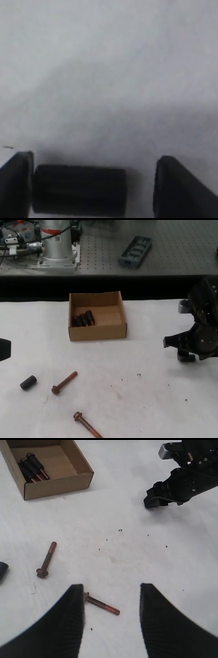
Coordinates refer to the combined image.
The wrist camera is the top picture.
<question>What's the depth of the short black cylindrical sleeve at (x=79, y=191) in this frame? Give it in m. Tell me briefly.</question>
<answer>Looking through the camera, the short black cylindrical sleeve at (x=79, y=191) is about 0.110 m away.</answer>
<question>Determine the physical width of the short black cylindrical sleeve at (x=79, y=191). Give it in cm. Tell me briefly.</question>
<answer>The short black cylindrical sleeve at (x=79, y=191) has a width of 1.7 cm.</answer>
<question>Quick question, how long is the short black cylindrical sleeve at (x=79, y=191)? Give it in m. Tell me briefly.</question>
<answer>The estimate for the length of the short black cylindrical sleeve at (x=79, y=191) is 0.033 m.</answer>
